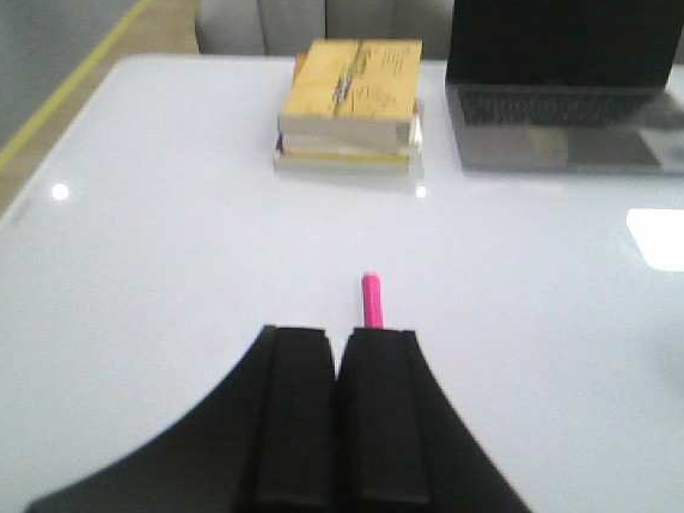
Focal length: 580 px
1. distance camera pixel (297, 319)
Answer in inches. A rough figure will do.
19
2. i need the depth for pixel (380, 233)
Answer in inches. A rough figure will do.
22
3. Seen from the camera, which is farther off, pixel (237, 176) or pixel (289, 1)?
pixel (289, 1)
4. Quick one: depth of pixel (569, 231)? Answer in inches. A rough figure will do.
23
